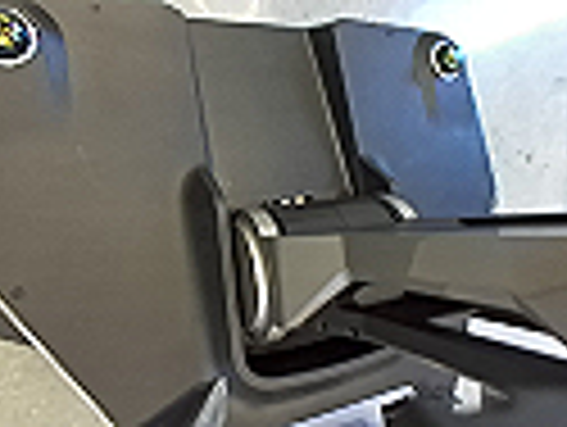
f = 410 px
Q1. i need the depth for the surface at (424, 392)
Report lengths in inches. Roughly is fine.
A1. 19 in

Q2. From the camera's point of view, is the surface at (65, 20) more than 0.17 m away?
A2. yes

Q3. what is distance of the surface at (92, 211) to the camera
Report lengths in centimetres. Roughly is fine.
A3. 38 cm

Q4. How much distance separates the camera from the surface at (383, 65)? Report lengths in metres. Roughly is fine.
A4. 0.55 m

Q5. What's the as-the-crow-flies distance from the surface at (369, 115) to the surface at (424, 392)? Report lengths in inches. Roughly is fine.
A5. 14 in

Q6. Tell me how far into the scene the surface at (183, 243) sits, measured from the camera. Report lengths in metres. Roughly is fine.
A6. 0.40 m

